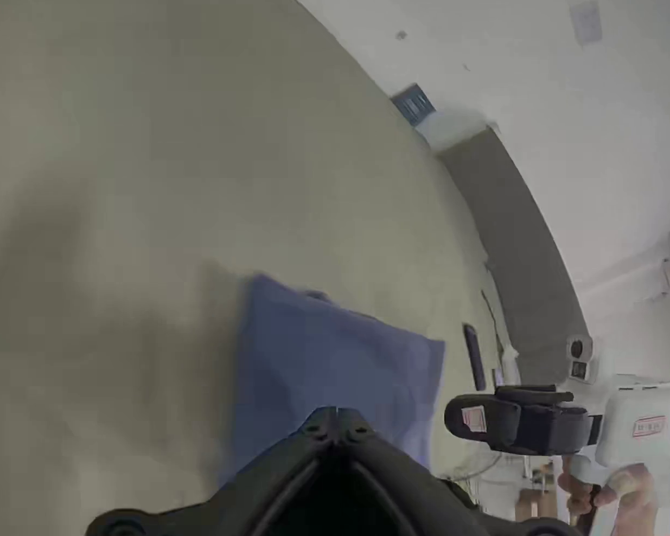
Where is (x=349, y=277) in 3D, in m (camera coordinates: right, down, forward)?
(0.015, 0.010, 0.317)

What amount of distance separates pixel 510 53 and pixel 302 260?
132.2 centimetres

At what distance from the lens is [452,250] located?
74.9 centimetres

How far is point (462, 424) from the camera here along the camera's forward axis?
0.693ft

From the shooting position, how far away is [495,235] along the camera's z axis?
106.4cm

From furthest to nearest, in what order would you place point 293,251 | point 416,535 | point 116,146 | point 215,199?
point 293,251 > point 215,199 > point 116,146 > point 416,535

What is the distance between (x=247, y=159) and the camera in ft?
0.832

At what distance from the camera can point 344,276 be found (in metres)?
0.312

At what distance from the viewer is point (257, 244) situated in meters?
0.228

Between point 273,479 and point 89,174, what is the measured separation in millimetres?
178

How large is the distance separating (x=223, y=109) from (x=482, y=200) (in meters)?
1.133

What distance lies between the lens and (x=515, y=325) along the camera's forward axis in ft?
3.035

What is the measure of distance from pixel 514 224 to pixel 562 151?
0.942 meters

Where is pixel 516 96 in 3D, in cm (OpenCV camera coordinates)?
(82.9, -80.5, 112.2)

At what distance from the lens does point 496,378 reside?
721 mm

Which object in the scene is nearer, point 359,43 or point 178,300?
point 178,300

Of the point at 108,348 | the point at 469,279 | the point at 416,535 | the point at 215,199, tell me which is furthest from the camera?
the point at 469,279

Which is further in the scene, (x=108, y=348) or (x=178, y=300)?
(x=178, y=300)

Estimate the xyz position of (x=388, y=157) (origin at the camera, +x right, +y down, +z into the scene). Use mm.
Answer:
(112, -233, 616)

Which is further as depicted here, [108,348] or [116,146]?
[116,146]

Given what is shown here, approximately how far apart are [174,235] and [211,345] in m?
0.070

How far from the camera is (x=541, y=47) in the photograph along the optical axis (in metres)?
0.873

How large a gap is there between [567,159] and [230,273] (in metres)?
2.071
